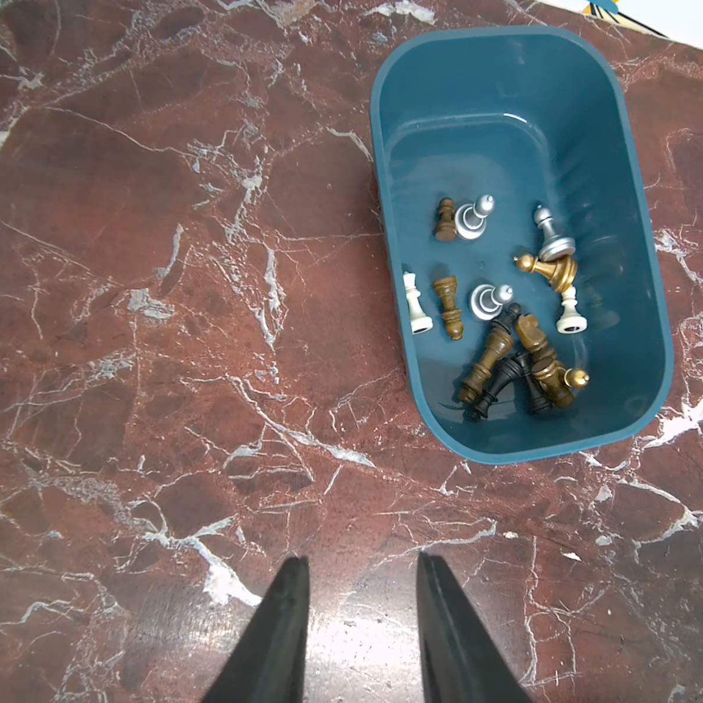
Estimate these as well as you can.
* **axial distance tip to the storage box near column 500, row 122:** 285mm.
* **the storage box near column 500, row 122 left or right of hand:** Right.
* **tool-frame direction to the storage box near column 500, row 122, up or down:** Up.
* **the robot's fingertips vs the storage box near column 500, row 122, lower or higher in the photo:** Lower.
